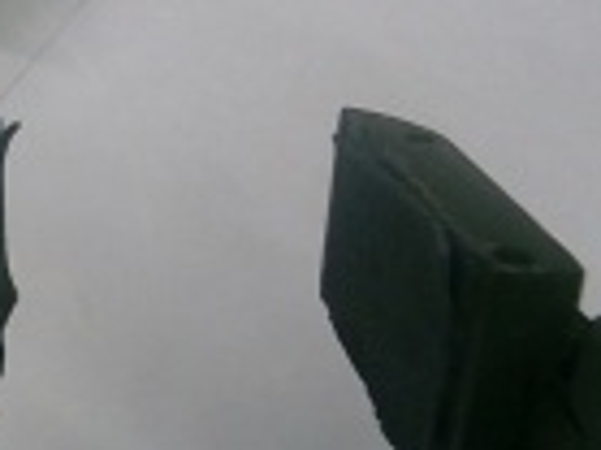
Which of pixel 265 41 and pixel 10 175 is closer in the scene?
pixel 10 175

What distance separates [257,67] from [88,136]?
38 mm

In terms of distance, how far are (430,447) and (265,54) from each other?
0.126m

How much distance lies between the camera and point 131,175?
180 millimetres

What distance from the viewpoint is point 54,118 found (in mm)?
186

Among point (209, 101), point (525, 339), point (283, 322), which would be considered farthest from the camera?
point (209, 101)

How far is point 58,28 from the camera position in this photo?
20.0cm

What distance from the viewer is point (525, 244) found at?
8.0 cm

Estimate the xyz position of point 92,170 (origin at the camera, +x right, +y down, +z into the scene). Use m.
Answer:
(-0.040, -0.010, 0.180)

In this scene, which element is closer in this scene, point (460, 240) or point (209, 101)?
point (460, 240)

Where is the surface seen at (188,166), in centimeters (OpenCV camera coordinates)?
(-2.2, -1.1, 18.2)

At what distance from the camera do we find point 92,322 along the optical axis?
163mm

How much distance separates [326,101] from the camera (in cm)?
19.1

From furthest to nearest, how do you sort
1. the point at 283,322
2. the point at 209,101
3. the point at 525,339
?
the point at 209,101 → the point at 283,322 → the point at 525,339

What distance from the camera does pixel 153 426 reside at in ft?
0.506

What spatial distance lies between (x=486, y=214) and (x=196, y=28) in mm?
129

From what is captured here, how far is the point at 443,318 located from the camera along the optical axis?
0.267 feet

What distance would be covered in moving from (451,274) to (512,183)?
10.5cm

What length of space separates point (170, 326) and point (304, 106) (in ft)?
0.178

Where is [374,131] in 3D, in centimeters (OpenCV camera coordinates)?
(0.7, -0.9, 9.8)

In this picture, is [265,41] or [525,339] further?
[265,41]

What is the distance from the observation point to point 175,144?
0.184 metres

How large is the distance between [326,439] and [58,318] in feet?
0.163
